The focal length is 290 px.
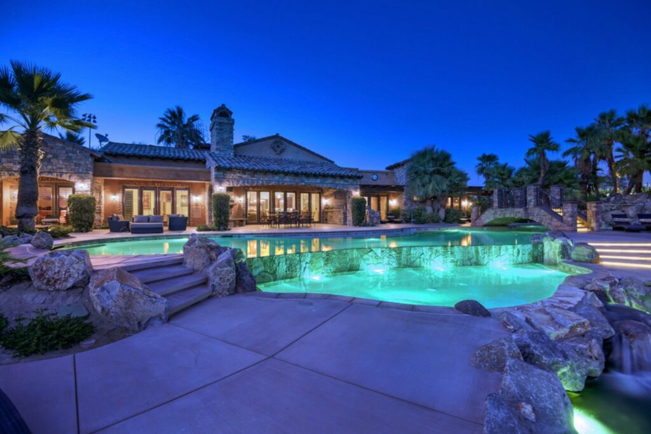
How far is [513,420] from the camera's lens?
157cm

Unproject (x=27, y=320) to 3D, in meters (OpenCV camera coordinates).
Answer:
(-3.13, 1.09, 3.05)

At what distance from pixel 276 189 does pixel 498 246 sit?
14.0 metres

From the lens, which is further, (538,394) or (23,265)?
(23,265)

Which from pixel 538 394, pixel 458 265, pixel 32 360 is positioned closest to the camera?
pixel 538 394

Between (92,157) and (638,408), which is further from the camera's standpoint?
(92,157)

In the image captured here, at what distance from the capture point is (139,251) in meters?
8.59

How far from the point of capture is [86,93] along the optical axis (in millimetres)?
10273

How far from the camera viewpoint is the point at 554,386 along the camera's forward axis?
1.93 m

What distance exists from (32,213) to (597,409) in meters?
15.0

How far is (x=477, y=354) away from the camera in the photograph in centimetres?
233

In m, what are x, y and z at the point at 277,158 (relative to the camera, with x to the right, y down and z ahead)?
(-3.24, -3.95, 19.61)

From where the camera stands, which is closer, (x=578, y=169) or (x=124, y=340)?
(x=124, y=340)

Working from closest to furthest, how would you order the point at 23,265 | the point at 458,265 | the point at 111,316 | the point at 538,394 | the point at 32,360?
the point at 538,394 → the point at 32,360 → the point at 111,316 → the point at 23,265 → the point at 458,265

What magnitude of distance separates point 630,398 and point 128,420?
415 cm

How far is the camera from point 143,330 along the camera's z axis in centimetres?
307

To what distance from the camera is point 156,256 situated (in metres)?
5.58

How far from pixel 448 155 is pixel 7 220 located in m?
27.7

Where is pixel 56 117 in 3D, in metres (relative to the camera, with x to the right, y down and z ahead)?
(-9.50, -3.53, 10.28)

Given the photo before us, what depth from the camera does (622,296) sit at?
16.6 ft

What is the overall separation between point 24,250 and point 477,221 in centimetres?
2316

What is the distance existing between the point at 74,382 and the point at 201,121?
114ft

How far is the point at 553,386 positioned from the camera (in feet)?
6.31
